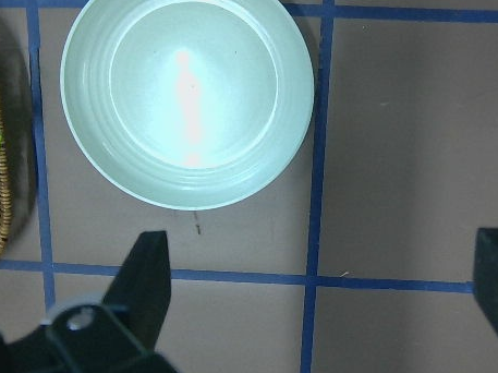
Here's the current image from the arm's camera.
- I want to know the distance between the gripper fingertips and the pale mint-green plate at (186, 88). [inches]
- 11.0 inches
